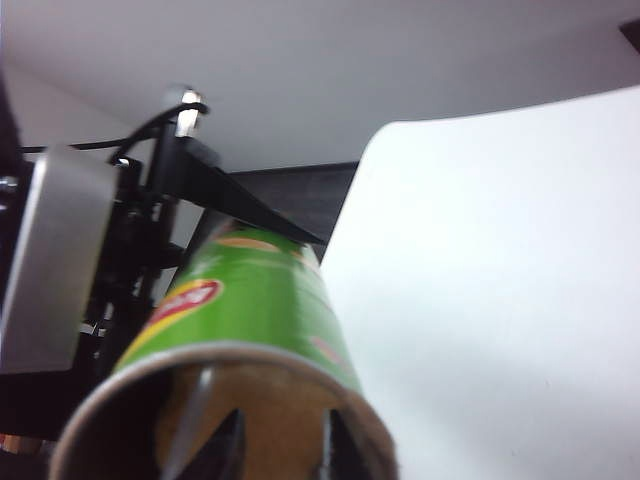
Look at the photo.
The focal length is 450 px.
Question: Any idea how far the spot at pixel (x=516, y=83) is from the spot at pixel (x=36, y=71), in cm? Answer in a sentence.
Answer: The 3D distance between the spot at pixel (x=516, y=83) and the spot at pixel (x=36, y=71) comes to 238.2 cm.

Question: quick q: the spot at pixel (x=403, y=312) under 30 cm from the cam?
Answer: Nope

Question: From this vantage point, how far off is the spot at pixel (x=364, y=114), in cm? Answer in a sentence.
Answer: From the look of it, the spot at pixel (x=364, y=114) is 154.9 cm from the camera.

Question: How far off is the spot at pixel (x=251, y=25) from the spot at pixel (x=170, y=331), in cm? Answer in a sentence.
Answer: The Euclidean distance from the spot at pixel (x=170, y=331) to the spot at pixel (x=251, y=25) measures 133.0 cm.

